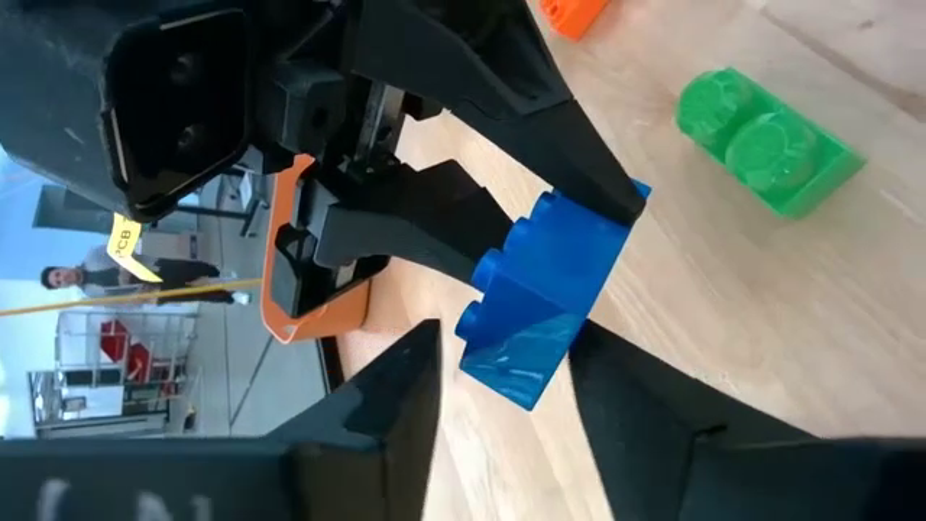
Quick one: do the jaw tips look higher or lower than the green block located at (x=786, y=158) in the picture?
lower

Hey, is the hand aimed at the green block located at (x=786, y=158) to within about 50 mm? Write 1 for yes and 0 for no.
0

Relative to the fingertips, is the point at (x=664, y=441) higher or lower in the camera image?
lower

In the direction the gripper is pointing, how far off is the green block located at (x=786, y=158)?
65 mm

